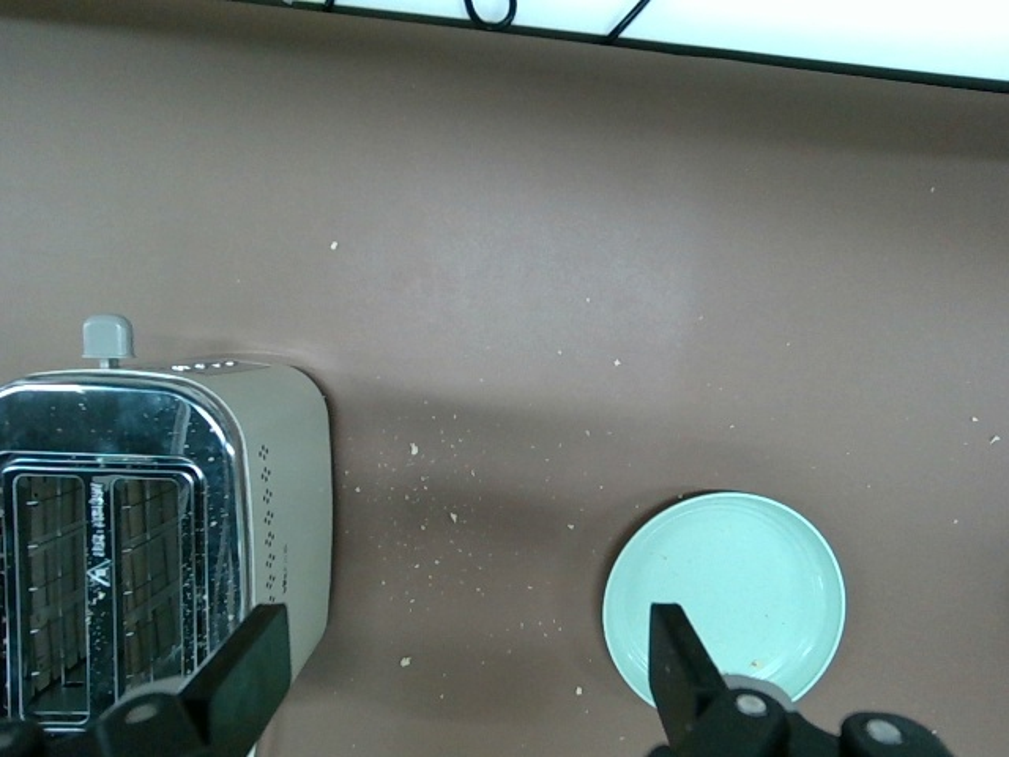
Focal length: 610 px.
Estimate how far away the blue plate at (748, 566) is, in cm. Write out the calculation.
Real size ≈ 19.9 cm
Edges: (603, 601), (844, 593)
Apparent size = √((844 - 603)² + (601 - 593)²) = 241 px
Distance = focal length × real size / apparent size = 610 × 19.9 / 241 = 50.4 cm
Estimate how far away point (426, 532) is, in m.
0.51
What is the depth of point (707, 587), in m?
0.51
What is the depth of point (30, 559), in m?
0.34
